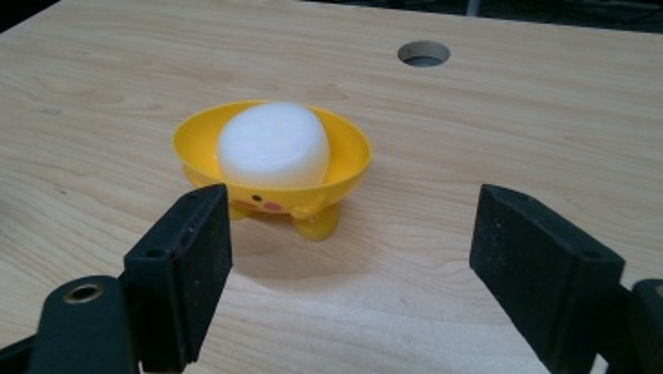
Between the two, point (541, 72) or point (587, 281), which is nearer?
point (587, 281)

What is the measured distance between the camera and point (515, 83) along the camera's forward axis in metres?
0.350

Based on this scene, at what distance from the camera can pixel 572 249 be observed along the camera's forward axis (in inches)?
2.78

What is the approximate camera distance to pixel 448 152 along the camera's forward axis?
29.8cm

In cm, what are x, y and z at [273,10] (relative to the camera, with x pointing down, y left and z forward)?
(-21.8, 7.2, 48.9)

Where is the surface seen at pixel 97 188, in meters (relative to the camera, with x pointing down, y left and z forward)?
(0.001, 0.182, 0.303)

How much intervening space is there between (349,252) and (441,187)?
81 mm

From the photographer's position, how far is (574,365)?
0.073 meters

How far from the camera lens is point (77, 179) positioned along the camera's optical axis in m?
0.313

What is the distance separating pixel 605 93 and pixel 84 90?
48.6cm

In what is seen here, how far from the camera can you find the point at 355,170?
23.1cm

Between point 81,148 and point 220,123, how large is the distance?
16.1cm

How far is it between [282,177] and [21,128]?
315mm

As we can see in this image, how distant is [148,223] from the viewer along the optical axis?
0.274 metres

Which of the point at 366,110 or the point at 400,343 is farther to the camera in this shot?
the point at 366,110

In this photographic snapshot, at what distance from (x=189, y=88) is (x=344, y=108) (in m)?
0.161

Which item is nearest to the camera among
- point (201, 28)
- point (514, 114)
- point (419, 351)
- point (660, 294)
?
point (660, 294)

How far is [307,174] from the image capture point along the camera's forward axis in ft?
0.730

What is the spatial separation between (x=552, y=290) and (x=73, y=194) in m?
0.332

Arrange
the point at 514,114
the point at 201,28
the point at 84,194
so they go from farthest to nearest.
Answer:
the point at 201,28 → the point at 514,114 → the point at 84,194

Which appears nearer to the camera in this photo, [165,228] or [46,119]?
[165,228]

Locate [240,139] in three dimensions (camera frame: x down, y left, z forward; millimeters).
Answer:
(-27, 52, 225)

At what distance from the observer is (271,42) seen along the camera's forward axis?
1.432 feet
